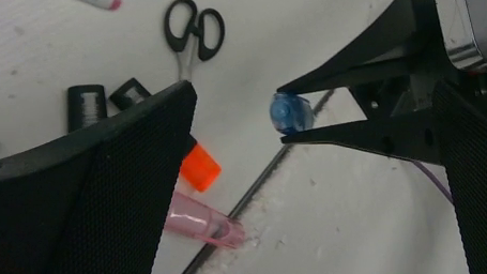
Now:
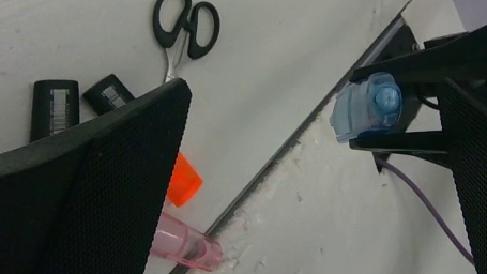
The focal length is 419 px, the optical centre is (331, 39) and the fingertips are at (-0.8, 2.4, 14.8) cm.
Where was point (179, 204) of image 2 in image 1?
[201, 190]
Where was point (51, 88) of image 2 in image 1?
[82, 92]
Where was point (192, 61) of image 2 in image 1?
[202, 62]
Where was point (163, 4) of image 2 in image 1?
[172, 13]
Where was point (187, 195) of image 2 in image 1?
[208, 182]
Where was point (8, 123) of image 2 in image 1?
[48, 124]
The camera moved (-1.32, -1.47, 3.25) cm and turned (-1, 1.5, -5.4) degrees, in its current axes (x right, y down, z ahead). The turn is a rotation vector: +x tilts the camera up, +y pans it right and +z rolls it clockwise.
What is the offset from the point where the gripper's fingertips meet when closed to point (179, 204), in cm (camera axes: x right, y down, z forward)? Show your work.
Same point in image 1: (201, 190)
Lens distortion: small
Corrected for the turn = (201, 190) rotated by (1, -1.5, 5.4) degrees = (176, 170)
Parallax in y = 170 − 204 = -34 px
Pixels from centre = 170 − 39 = 131 px
Depth = (focal length × move down − pixels from centre × move ahead) / parallax = (419 × (-1.47) − 131 × 3.25) / (-34) = (-615.93 − 425.75) / (-34) = -1041.68 / (-34) = 30.6 cm
Right of the camera ≈ -11.2 cm
Down from the camera ≈ 12.2 cm
Offset = (right, down, depth) − fingertips = (-11.2, 12.2, 30.6) − (-0.8, 2.4, 14.8) = (-10.4, 9.8, 15.8) cm
If I closed now, would that point be between the fingertips? no
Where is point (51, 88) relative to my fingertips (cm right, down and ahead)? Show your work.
Same point in image 1: (82, 92)
Lens distortion: small
Corrected for the turn = (82, 92) rotated by (1, -1.5, 5.4) degrees = (64, 61)
Parallax in y = 61 − 88 = -27 px
Pixels from centre = 61 − 39 = 22 px
Depth = (focal length × move down − pixels from centre × move ahead) / parallax = (419 × (-1.47) − 22 × 3.25) / (-27) = (-615.93 − 71.5) / (-27) = -687.43 / (-27) = 25.5 cm
Right of the camera ≈ -17.2 cm
Down from the camera ≈ 3.0 cm
Offset = (right, down, depth) − fingertips = (-17.2, 3.0, 25.5) − (-0.8, 2.4, 14.8) = (-16.4, 0.6, 10.7) cm
If I closed now, would that point be between the fingertips? no
